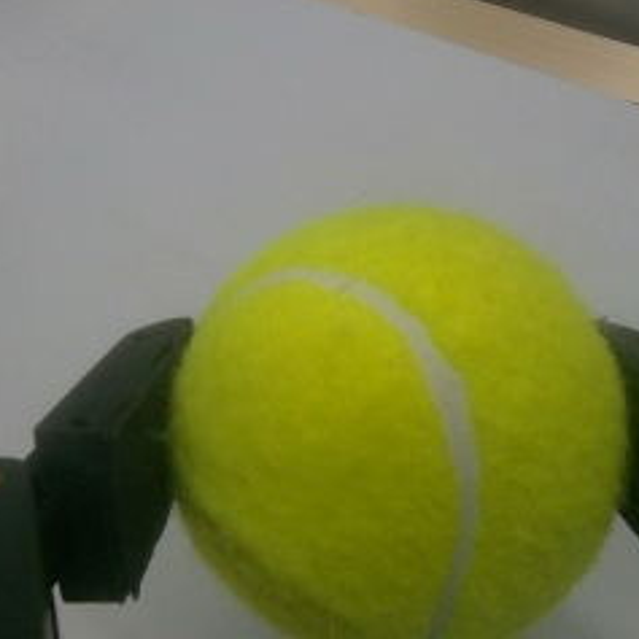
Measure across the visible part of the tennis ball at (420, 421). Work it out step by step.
Actual size ≈ 6.1 cm
Edge pixels: (173, 421), (624, 421)
Size in pixels = 624 - 173 = 451 px
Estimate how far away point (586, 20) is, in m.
1.728
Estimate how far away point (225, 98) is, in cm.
27.0
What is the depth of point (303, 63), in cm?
28.9
